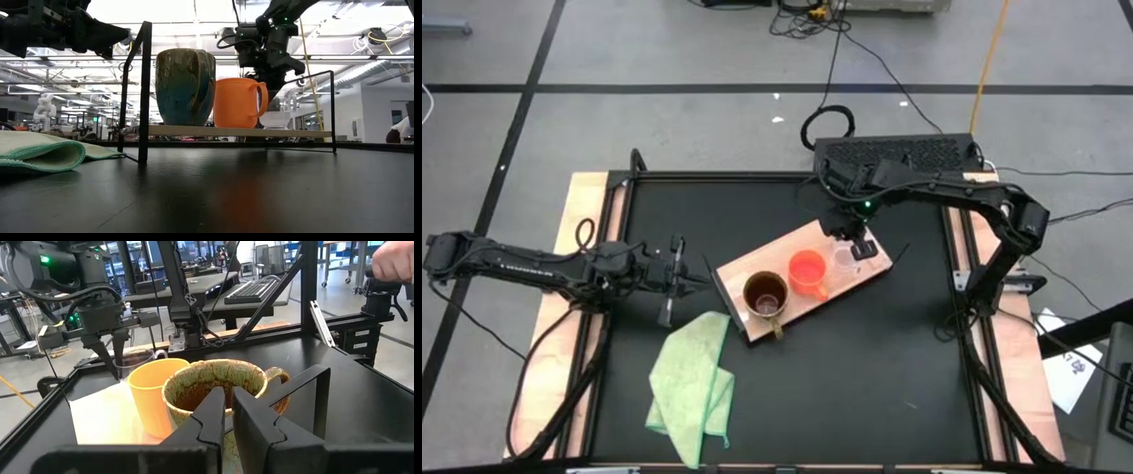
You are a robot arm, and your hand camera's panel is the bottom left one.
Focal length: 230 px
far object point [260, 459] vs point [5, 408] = Point [5, 408]
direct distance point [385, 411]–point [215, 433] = 422 millimeters
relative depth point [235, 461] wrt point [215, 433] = 138 millimeters
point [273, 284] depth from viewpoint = 1099 millimeters
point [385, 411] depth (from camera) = 366 millimeters
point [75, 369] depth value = 683 millimeters
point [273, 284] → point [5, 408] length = 2825 millimeters
